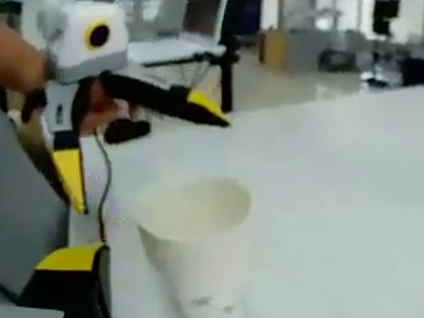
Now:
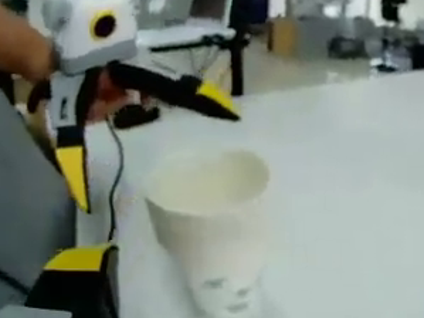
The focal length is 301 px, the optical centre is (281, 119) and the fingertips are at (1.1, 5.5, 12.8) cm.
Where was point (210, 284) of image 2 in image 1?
[197, 302]
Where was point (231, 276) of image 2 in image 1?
[217, 295]
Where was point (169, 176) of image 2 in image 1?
[157, 204]
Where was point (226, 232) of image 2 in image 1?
[211, 254]
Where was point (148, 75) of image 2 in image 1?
[139, 85]
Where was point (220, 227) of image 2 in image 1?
[206, 250]
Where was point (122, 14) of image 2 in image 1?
[116, 26]
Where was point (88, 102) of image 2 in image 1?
[82, 113]
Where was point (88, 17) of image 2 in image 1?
[83, 28]
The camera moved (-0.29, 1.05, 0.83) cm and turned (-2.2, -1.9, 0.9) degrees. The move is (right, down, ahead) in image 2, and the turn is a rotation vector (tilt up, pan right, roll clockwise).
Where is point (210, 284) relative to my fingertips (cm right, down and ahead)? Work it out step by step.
Same point in image 1: (197, 302)
Lens distortion: too large to triangulate
Depth ~ 15.9 cm
Right of the camera ~ -4.3 cm
Down from the camera ~ 10.0 cm
Offset = (right, down, depth) - fingertips = (-4.3, 10.0, 15.9) - (1.1, 5.5, 12.8) = (-5.4, 4.5, 3.1) cm
Would closing now pinch that exact spot? no
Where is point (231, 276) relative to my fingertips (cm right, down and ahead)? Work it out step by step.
Same point in image 1: (217, 295)
Lens distortion: too large to triangulate
Depth ~ 15.5 cm
Right of the camera ~ -2.9 cm
Down from the camera ~ 9.0 cm
Offset = (right, down, depth) - fingertips = (-2.9, 9.0, 15.5) - (1.1, 5.5, 12.8) = (-4.0, 3.5, 2.7) cm
Would closing now pinch that exact spot? no
